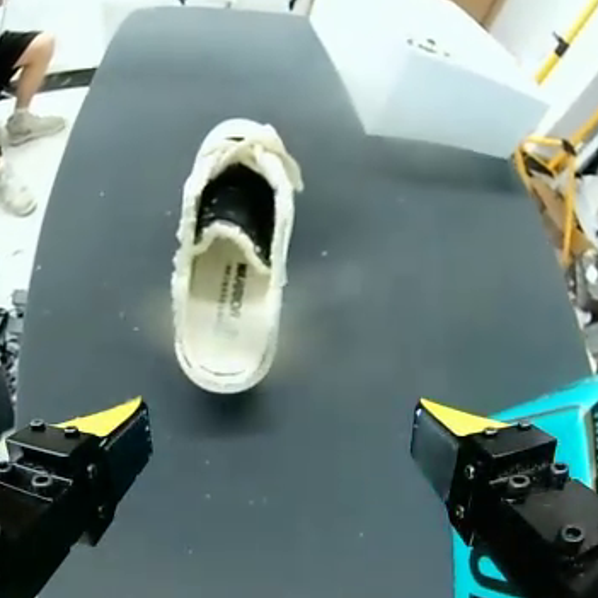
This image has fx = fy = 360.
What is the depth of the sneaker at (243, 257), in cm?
25.5
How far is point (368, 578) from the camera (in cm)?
22.1
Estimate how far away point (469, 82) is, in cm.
36.3
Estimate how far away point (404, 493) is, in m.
0.262
